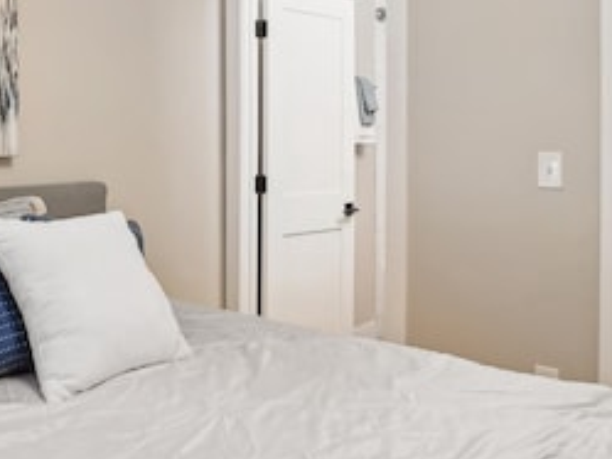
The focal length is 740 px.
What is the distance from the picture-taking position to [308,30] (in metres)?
3.74

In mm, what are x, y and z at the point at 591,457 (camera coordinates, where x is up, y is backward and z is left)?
(-386, -1503, -475)

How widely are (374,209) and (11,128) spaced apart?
2695mm

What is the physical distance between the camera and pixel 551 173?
282 cm

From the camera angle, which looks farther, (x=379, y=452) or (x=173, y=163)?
(x=173, y=163)

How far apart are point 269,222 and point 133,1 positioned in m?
1.25

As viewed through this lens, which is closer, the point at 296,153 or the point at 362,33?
the point at 296,153

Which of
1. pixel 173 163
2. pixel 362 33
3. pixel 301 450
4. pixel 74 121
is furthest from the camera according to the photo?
pixel 362 33

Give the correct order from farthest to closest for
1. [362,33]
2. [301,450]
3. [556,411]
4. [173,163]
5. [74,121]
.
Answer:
[362,33]
[173,163]
[74,121]
[556,411]
[301,450]

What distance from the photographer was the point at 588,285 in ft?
9.18

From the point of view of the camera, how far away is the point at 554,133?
2796 millimetres

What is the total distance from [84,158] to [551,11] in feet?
5.80

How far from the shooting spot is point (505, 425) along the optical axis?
163 centimetres

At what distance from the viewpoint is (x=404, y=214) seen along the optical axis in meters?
3.10

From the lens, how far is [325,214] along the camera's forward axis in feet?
13.1

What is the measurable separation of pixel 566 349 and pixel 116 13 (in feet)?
6.73

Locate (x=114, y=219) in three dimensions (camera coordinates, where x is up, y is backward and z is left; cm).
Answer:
(3, -203, 54)

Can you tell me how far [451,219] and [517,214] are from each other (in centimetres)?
24

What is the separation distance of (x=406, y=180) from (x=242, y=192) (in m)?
0.81

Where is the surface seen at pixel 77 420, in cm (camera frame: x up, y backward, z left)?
(-39, -150, 47)

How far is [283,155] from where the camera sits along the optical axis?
3658 mm

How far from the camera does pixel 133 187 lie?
3035 mm

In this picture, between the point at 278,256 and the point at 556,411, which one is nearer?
the point at 556,411
